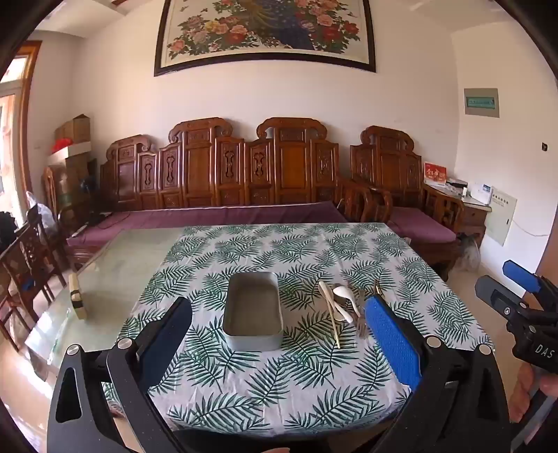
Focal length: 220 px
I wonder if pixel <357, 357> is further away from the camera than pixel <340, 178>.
nope
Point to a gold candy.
This photo doesn't show any gold candy.
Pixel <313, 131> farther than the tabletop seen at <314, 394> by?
Approximately 114.2 cm.
